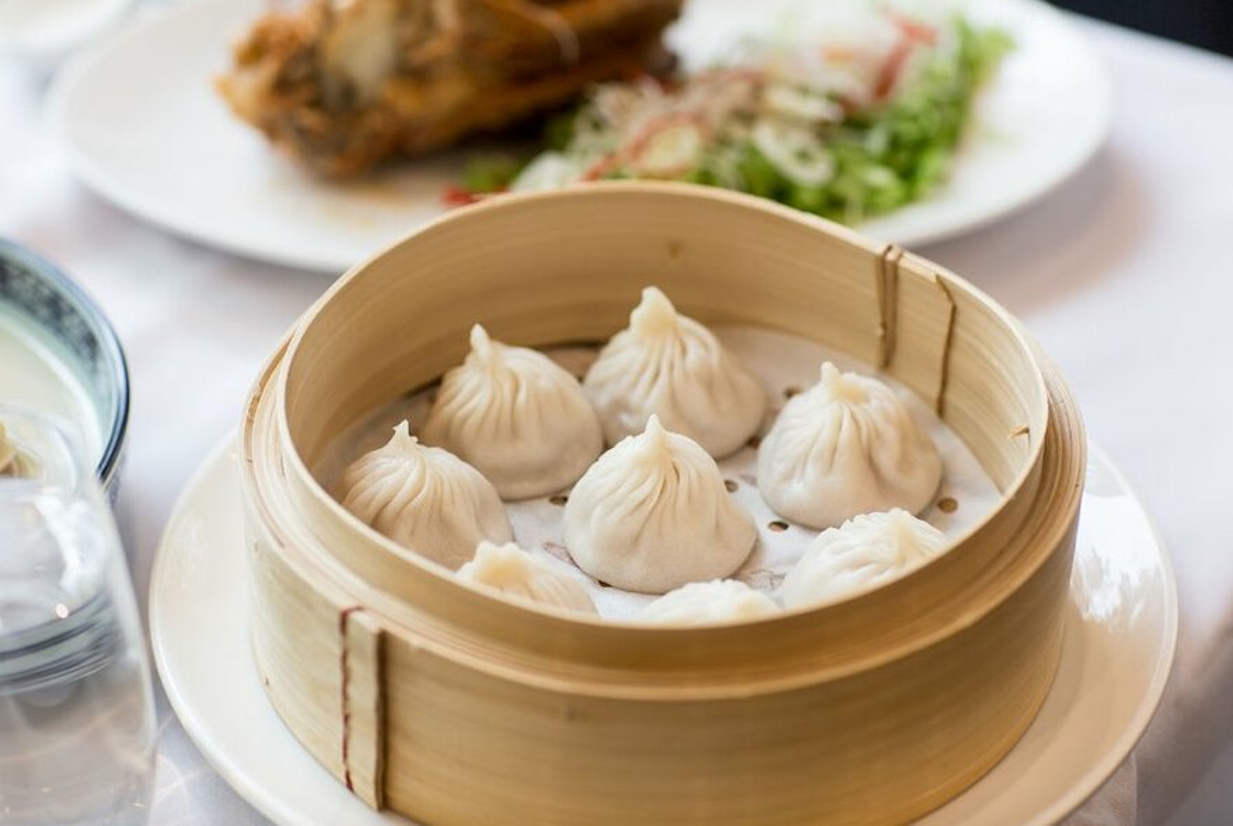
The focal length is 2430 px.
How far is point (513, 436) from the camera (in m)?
0.647
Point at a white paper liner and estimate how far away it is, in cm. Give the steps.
Location: (740, 471)
Edges: (314, 471), (975, 459)
Size in pixels = sqrt((975 - 314)^2 + (471 - 459)^2) = 661 px
Real size: about 17.6 cm
Depth = focal length * real size / size in pixels = 2430 * 17.6 / 661 = 64.7 cm
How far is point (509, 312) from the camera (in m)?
0.686
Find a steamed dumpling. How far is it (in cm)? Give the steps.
Location: (656, 515)
Edges: (566, 504), (754, 528)
Size in pixels = sqrt((754 - 566)^2 + (528 - 504)^2) = 190 px
Real size: about 4.8 cm
Depth = focal length * real size / size in pixels = 2430 * 4.8 / 190 = 61.4 cm
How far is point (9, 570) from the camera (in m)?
0.548
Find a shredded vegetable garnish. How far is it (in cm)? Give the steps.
Location: (783, 123)
Edges: (468, 174), (994, 69)
Size in pixels = sqrt((994 - 468)^2 + (174 - 69)^2) = 536 px
Real size: about 19.0 cm
Depth = focal length * real size / size in pixels = 2430 * 19.0 / 536 = 86.1 cm
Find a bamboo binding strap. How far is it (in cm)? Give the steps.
Location: (362, 704)
Edges: (356, 605), (370, 805)
Size in pixels = sqrt((370 - 356)^2 + (805 - 605)^2) = 200 px
Real size: about 4.5 cm
Depth = focal length * real size / size in pixels = 2430 * 4.5 / 200 = 54.7 cm
